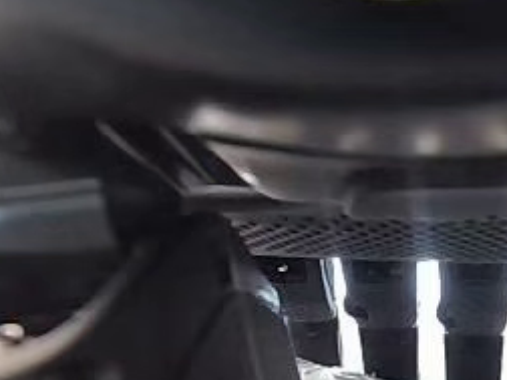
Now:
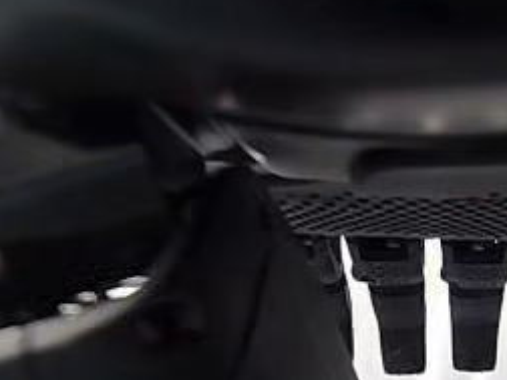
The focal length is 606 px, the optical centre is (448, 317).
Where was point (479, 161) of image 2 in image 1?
on the gripper
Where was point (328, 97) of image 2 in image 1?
on the gripper
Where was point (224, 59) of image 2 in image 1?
on the gripper
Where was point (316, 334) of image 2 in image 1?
on the gripper
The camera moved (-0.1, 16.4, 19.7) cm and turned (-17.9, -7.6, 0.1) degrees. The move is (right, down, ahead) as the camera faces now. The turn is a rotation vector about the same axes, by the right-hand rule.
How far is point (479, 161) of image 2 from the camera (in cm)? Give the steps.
Same point in image 1: it moves with the camera, so can't triangulate
Depth ≈ 6.2 cm
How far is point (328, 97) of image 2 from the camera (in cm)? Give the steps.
Same point in image 1: it moves with the camera, so can't triangulate
Depth ≈ 5.4 cm
